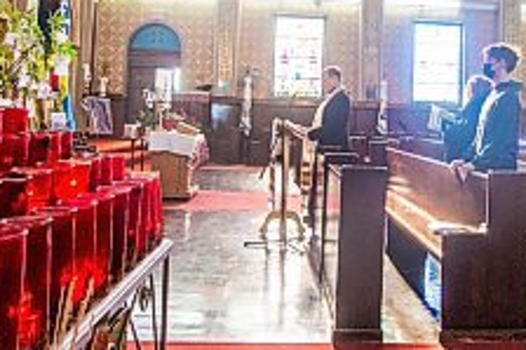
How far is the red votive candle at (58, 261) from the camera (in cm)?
114.6
